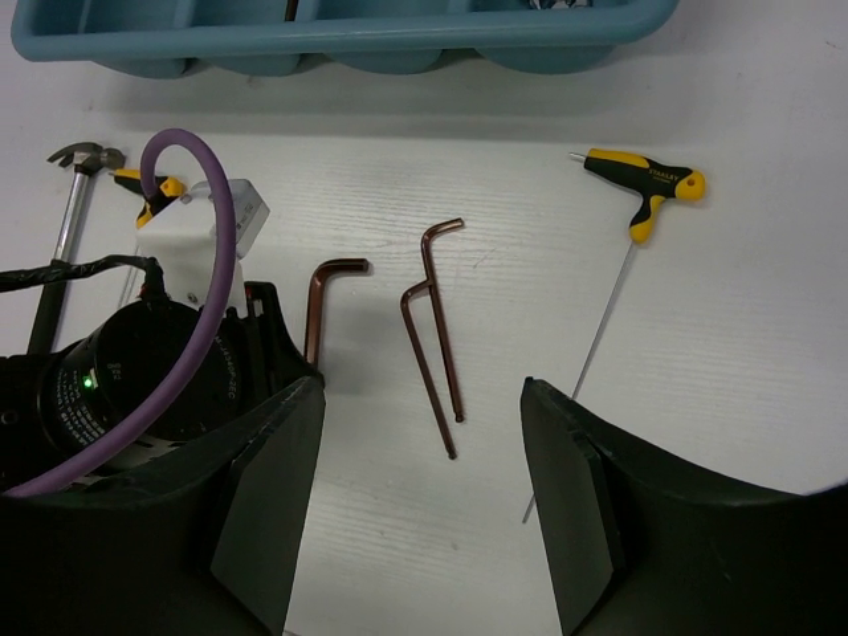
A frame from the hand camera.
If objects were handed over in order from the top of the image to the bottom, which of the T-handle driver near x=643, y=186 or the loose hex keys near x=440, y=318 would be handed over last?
the loose hex keys
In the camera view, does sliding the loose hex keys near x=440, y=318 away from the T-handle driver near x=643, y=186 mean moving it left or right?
left
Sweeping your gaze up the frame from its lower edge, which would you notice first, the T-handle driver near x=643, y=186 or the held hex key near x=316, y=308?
the held hex key
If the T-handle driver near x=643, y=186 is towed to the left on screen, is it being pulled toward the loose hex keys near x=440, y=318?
yes
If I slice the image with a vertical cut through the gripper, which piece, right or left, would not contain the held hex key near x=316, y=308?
right
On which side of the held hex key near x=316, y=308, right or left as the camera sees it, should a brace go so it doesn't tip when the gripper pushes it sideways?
left
